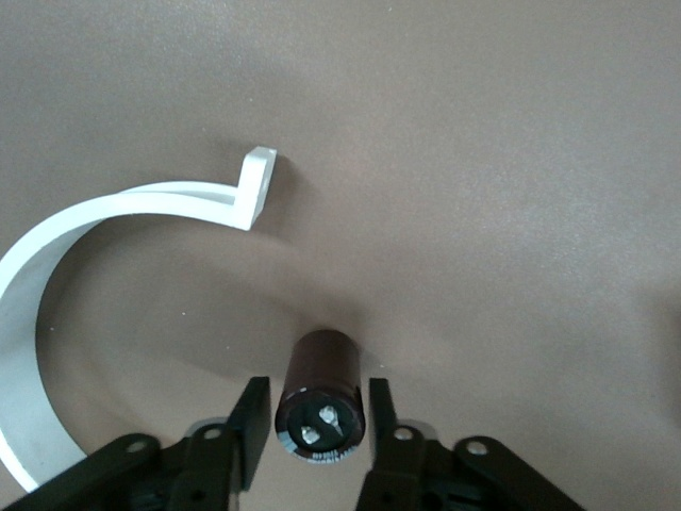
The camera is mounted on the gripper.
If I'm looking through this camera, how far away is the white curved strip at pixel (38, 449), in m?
0.170 meters

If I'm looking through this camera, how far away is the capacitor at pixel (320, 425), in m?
0.133 meters

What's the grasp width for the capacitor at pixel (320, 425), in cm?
2.7 centimeters

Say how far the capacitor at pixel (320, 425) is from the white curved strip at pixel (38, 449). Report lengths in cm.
12.7 centimeters

